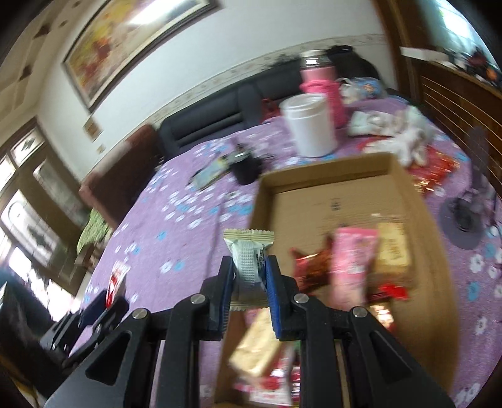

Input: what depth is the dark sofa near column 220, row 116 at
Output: approximately 1334 millimeters
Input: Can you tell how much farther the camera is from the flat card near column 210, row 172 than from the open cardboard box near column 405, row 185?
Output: approximately 285 millimeters
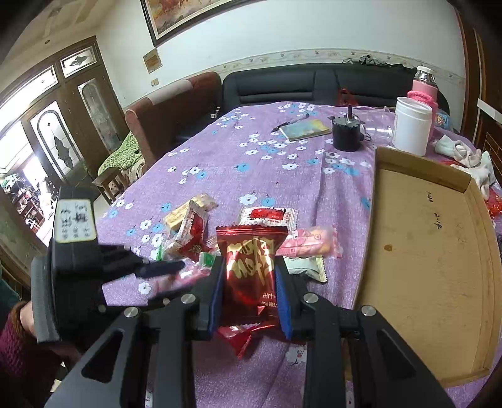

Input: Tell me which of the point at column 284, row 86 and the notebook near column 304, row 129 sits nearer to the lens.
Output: the notebook near column 304, row 129
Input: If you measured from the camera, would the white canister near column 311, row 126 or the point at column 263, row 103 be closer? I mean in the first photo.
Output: the white canister near column 311, row 126
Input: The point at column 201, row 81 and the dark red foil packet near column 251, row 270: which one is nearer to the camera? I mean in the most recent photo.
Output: the dark red foil packet near column 251, row 270
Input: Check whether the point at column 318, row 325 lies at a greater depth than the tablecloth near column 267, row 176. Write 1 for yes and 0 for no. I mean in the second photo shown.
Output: 0
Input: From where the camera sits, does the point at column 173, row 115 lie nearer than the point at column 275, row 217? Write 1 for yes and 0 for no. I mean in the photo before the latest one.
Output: 0
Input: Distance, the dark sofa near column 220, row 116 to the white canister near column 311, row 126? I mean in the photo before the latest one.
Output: approximately 1229 millimeters
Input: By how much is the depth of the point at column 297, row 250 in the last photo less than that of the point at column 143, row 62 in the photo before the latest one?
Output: 991 millimeters
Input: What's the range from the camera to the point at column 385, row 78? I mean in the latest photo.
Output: approximately 828 millimeters
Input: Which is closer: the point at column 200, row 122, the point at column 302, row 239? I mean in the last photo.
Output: the point at column 302, row 239
